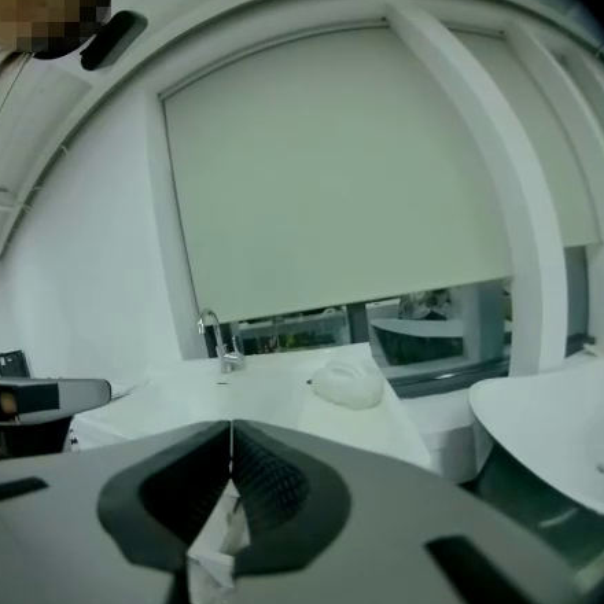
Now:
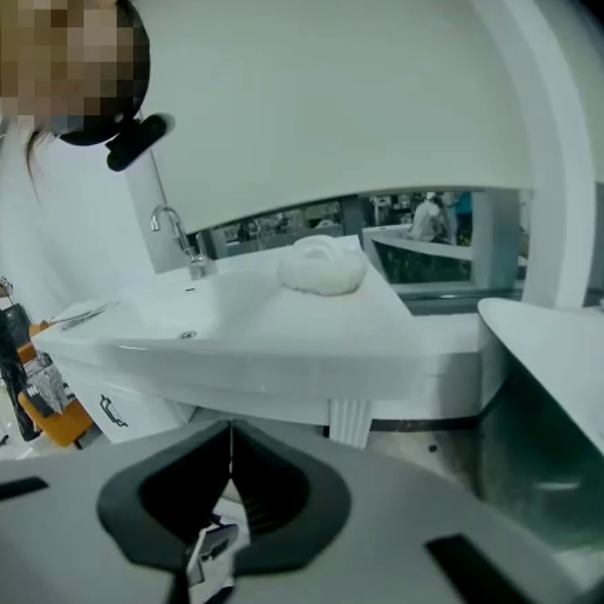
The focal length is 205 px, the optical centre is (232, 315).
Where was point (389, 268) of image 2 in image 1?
[388, 348]
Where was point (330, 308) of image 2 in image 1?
[360, 421]
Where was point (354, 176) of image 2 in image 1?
[362, 285]
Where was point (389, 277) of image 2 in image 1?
[389, 361]
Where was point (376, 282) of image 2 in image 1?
[392, 397]
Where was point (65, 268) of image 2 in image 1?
[83, 335]
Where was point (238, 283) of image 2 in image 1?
[270, 384]
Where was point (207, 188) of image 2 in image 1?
[235, 288]
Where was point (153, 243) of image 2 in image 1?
[181, 331]
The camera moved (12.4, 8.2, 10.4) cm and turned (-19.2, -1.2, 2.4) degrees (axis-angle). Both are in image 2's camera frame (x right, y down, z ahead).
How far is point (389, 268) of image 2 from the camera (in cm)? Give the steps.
Match in image 1: (388, 348)
Lens distortion: too large to triangulate
Estimated depth ≈ 117.6 cm
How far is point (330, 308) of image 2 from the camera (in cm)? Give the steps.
Match in image 1: (360, 421)
Lens distortion: too large to triangulate
Estimated depth ≈ 26.6 cm
